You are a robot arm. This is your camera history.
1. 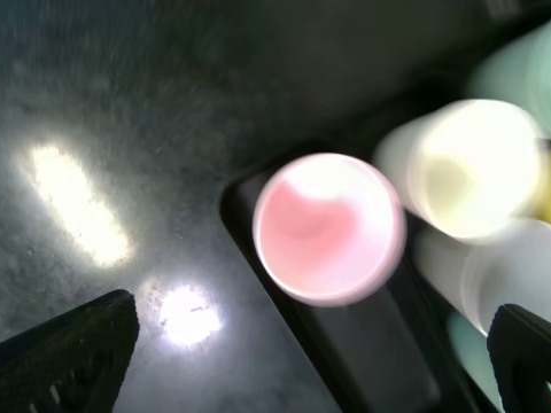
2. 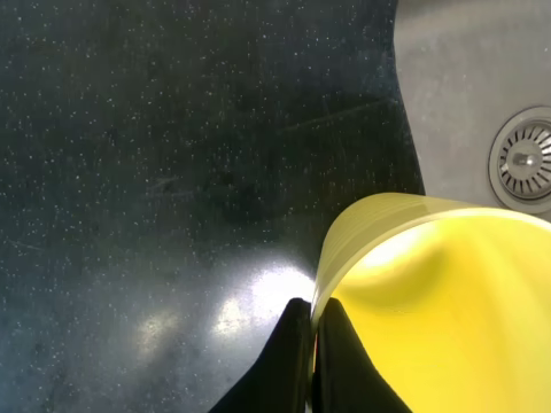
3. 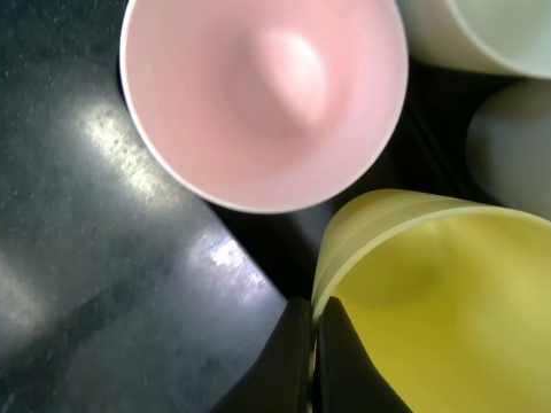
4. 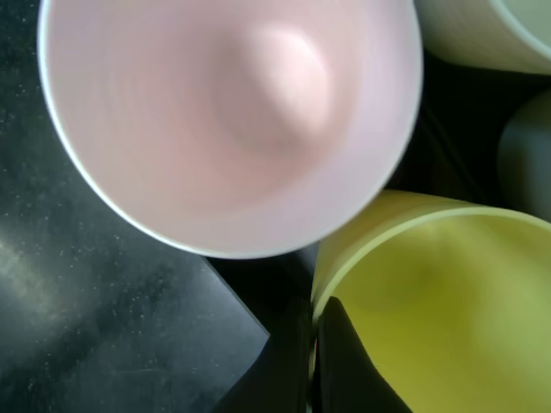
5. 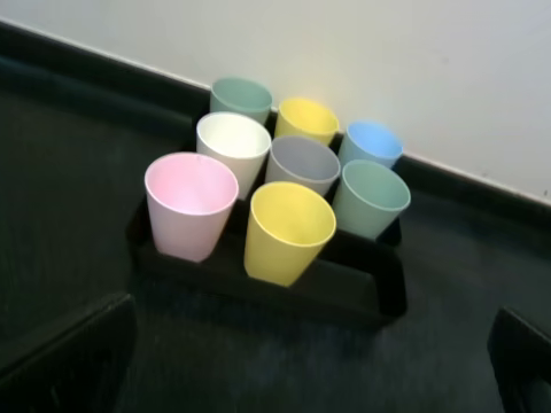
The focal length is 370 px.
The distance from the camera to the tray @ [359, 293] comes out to 15 inches.
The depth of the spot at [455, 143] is 21 inches.
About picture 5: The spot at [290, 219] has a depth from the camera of 14 inches.
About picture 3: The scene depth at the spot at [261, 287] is 8 inches.
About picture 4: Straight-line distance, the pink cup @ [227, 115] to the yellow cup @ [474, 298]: 5 inches.
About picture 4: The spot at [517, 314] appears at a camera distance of 5 inches.
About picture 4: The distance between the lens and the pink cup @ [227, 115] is 6 inches.
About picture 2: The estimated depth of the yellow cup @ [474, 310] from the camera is 6 inches.
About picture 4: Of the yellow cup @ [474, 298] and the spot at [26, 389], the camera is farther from the spot at [26, 389].
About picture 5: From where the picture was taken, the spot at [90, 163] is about 17 inches away.
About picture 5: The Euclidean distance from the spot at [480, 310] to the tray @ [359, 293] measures 6 inches.
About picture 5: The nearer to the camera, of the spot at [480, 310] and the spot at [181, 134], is the spot at [480, 310].
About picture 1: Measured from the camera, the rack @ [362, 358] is 12 inches away.
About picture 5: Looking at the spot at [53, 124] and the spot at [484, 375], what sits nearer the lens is the spot at [484, 375].
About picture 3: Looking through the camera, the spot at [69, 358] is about 9 inches away.
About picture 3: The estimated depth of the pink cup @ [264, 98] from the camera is 7 inches.
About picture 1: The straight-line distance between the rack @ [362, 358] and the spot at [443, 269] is 4 inches.
